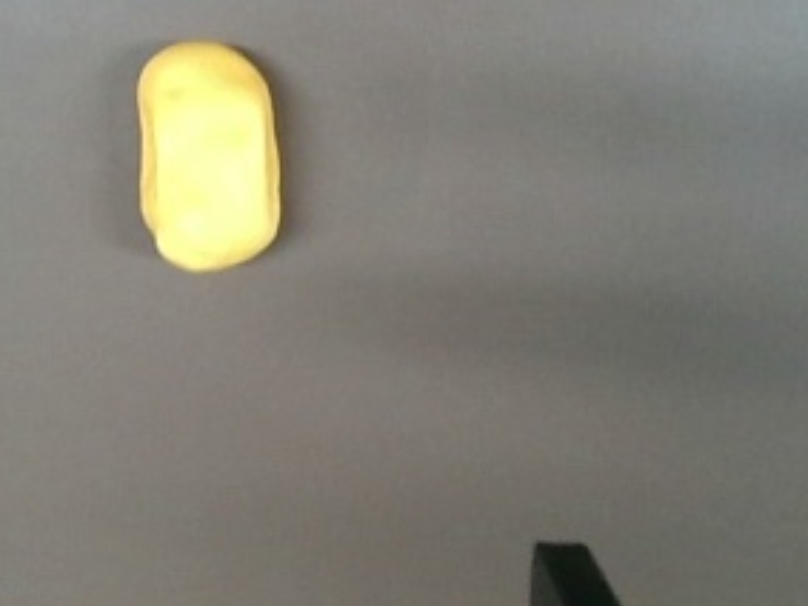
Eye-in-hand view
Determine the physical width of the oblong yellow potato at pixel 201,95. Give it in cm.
In reality, the oblong yellow potato at pixel 201,95 is 5.3cm wide.
